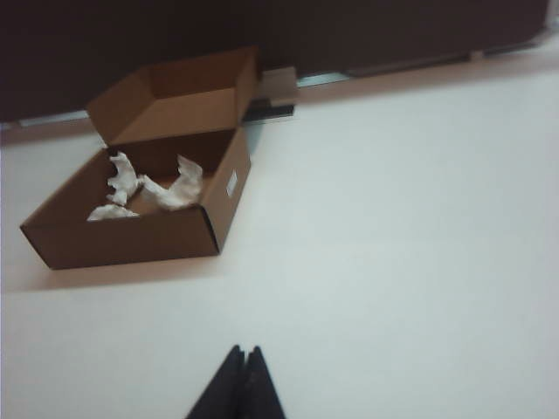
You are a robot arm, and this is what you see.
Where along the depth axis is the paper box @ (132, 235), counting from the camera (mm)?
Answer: 387mm.
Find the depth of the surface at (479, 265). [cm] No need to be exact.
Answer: 32cm.
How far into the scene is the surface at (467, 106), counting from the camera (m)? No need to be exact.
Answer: 0.55m.
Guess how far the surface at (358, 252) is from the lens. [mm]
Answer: 361mm.
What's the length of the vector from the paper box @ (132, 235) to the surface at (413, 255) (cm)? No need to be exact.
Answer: 26cm.
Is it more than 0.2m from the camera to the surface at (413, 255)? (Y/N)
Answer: Y.
